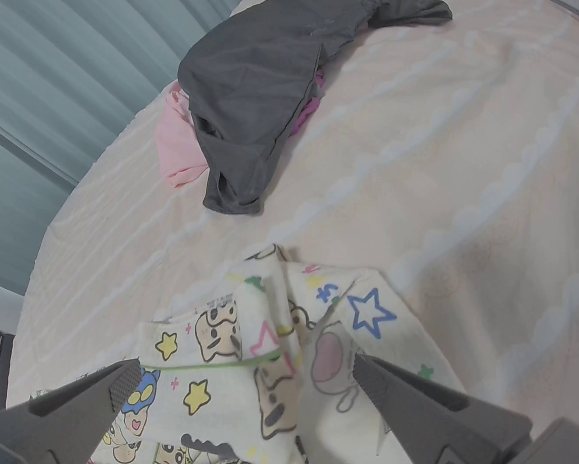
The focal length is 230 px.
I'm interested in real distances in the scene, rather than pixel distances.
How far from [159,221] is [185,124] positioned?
5.34 inches

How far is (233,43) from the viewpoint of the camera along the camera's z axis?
0.791ft

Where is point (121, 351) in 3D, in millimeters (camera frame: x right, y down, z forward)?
(-175, 128, 179)

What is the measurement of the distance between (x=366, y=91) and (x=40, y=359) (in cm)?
71.8

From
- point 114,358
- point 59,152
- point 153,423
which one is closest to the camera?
point 153,423

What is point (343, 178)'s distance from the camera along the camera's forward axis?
0.181 m

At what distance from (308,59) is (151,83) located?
1.279 metres

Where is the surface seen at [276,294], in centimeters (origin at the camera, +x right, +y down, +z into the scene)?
(-0.7, 3.6, 13.1)

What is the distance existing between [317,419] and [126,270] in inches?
10.93

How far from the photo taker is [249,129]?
20.6 centimetres

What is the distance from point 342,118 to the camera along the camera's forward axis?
0.714ft

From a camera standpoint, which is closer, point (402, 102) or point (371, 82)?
point (402, 102)

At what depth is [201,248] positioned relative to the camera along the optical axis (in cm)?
20.7

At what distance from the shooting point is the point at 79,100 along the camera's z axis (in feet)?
2.732

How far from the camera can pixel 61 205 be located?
1.098 m

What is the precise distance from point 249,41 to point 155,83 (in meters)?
1.204

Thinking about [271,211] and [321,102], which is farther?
[321,102]

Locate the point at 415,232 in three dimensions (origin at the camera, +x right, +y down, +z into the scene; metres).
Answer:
(0.079, 0.000, 0.136)

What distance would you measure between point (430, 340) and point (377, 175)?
0.117m

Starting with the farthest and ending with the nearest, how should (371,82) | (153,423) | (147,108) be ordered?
(147,108), (371,82), (153,423)

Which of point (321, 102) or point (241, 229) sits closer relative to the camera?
point (241, 229)

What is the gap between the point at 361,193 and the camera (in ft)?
0.549

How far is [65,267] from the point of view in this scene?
1.246 feet
